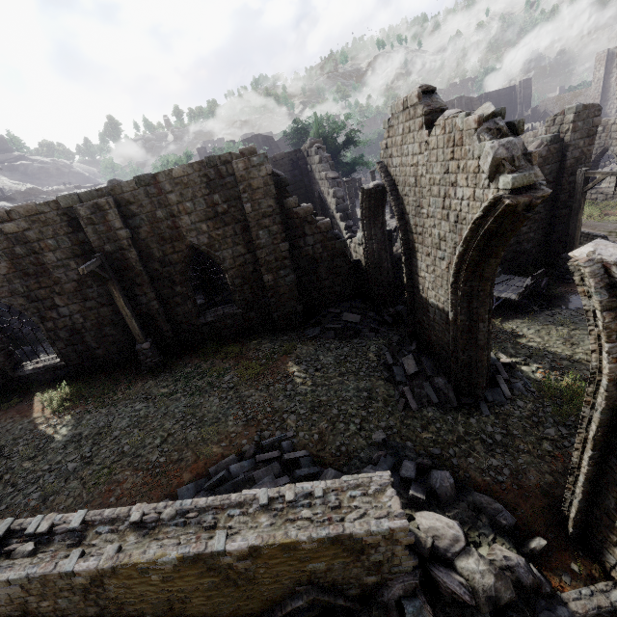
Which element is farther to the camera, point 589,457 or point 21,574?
point 589,457

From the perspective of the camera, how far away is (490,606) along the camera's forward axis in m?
5.01

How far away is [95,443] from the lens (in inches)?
357

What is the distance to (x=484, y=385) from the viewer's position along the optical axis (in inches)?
322

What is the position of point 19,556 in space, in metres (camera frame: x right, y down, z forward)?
(-4.15, 3.56, 4.43)

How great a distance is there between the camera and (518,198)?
5.23 m

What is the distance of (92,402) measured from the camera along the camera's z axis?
11.0m

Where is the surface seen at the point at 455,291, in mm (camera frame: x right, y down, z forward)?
(3511, -403, 7367)

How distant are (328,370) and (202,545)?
6740 millimetres

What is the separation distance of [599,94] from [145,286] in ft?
185

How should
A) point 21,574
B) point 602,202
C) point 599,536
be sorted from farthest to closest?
1. point 602,202
2. point 599,536
3. point 21,574

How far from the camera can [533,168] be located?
5176mm

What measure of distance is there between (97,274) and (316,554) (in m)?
10.2

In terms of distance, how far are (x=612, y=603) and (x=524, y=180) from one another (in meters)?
7.13

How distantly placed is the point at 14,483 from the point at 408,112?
45.6ft

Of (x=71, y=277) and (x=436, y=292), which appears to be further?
(x=71, y=277)

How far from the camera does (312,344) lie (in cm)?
1241

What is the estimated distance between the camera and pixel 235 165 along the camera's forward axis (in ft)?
36.0

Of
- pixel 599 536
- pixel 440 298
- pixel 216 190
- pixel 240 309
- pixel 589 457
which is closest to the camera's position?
pixel 589 457

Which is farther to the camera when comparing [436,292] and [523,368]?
[523,368]

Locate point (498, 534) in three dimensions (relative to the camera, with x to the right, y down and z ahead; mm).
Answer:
(3669, 4357, 5945)

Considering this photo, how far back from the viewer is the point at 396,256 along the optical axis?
553 inches

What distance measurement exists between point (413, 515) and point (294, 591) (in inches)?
100
